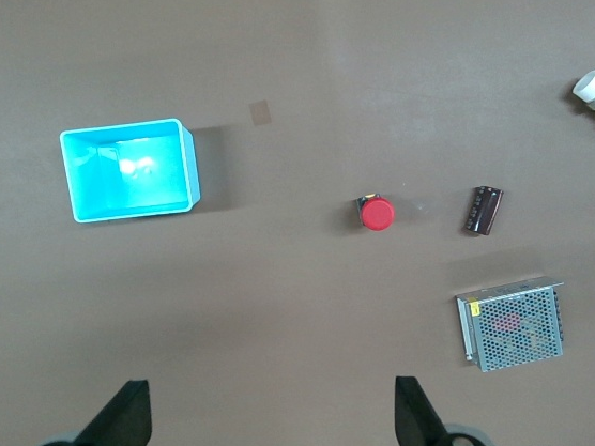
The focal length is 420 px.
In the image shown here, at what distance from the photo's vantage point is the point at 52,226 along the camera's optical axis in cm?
56.7

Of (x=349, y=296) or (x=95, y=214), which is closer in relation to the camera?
(x=95, y=214)

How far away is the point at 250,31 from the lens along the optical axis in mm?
532

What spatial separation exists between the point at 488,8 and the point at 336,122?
0.237 metres

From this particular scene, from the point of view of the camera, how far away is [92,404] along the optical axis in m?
0.597

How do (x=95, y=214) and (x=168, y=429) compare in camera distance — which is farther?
(x=168, y=429)

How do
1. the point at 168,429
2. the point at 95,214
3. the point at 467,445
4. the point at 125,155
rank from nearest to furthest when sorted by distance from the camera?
1. the point at 467,445
2. the point at 95,214
3. the point at 125,155
4. the point at 168,429

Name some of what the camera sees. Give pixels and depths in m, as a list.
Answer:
- box [130,168]: 0.557 m
- button [376,213]: 0.482 m

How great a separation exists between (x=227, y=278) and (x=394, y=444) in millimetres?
344

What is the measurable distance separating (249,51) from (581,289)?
1.807 ft

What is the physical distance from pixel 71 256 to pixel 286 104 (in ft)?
1.184

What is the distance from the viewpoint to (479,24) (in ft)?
1.721

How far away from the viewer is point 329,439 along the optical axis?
59.6 cm

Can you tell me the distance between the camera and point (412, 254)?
563mm

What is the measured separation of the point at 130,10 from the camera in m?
0.532

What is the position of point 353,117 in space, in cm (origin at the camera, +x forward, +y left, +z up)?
(54.3, -7.3, 13.8)

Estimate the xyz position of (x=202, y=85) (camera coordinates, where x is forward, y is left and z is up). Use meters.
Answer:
(0.542, 0.123, 0.179)

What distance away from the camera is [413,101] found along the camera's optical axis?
53.9 cm
